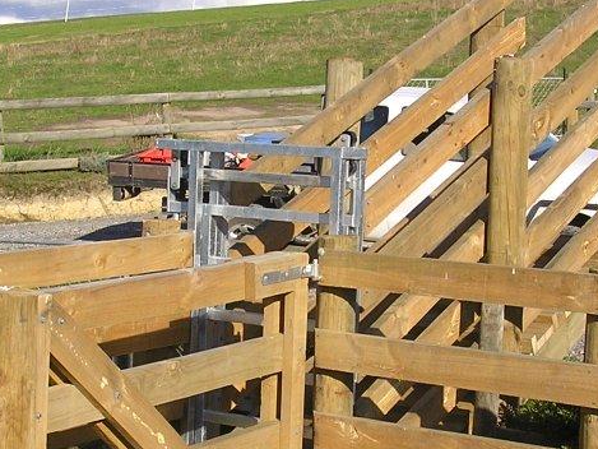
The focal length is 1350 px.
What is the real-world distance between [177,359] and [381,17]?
49.5 metres

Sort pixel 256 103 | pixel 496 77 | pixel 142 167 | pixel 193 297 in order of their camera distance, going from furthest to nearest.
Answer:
1. pixel 256 103
2. pixel 142 167
3. pixel 496 77
4. pixel 193 297

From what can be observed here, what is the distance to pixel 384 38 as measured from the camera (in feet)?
155

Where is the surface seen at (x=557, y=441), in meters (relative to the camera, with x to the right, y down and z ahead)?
(1.43, 1.20, 7.38)

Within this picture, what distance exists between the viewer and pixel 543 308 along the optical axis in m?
5.40

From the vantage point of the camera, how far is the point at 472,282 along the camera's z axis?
556cm

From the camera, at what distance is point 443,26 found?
774 centimetres

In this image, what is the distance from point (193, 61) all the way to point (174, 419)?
3926cm

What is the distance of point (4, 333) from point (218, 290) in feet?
4.55

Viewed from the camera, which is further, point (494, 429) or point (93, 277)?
point (494, 429)

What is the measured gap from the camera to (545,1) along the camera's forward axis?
51920mm

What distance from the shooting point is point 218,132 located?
84.8 ft

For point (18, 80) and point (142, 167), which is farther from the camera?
point (18, 80)

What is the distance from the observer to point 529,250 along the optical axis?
7504 mm

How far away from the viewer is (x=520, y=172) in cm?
681

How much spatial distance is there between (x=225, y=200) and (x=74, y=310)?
2.04 meters

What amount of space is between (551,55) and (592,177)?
0.95 meters

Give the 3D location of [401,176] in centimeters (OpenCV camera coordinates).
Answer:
(54, -25, 715)

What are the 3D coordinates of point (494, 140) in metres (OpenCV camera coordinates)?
(0.97, -0.41, 6.70)

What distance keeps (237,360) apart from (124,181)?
16.1m

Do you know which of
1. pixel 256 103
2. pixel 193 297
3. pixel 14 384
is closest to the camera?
pixel 14 384

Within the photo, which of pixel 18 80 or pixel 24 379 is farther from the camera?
pixel 18 80

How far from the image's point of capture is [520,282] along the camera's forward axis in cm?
546
